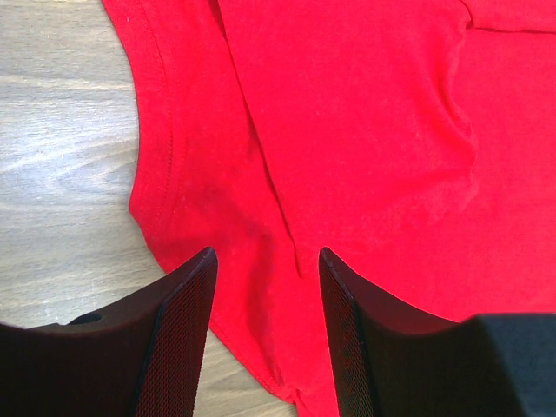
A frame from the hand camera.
fingertips → the red cloth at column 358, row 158:
11.6 cm
